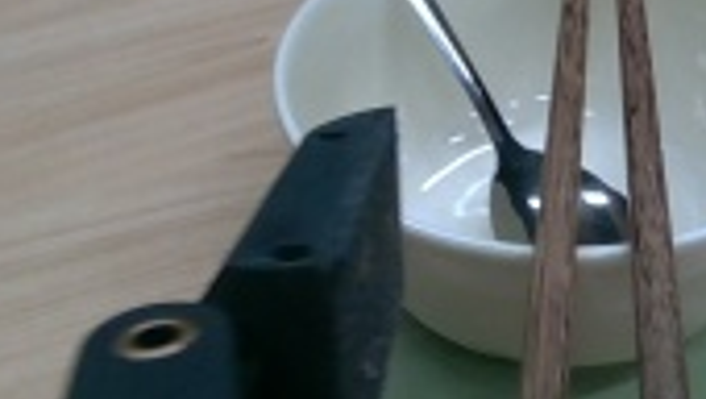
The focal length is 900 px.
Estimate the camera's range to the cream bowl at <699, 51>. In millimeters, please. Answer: 215 mm from the camera.
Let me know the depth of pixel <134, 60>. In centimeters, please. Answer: Somewhere near 32.4 cm.
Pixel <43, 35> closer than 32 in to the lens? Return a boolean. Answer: True
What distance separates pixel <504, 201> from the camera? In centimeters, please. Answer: Approximately 20.9 cm.
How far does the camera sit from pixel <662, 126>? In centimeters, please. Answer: The camera is 22.8 cm from pixel <662, 126>.
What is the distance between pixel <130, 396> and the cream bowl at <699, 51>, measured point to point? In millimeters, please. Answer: roughly 187 mm
